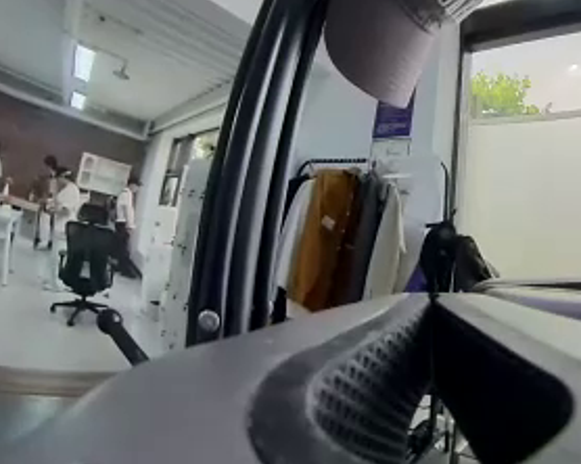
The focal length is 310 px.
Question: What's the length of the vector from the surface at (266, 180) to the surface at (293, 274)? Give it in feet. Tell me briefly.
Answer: Roughly 4.4ft.

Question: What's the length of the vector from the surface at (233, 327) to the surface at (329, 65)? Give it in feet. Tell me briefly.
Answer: Roughly 8.1ft.

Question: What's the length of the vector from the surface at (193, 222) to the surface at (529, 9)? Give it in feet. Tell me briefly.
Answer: Roughly 9.7ft.

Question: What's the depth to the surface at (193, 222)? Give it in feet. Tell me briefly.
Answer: Roughly 9.1ft from the viewpoint.

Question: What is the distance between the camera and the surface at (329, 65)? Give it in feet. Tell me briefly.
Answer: 7.5ft, roughly.

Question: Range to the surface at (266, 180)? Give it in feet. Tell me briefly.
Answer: About 0.7ft from the camera.

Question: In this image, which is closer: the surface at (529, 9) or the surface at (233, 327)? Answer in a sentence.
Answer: The closer one is the surface at (233, 327).

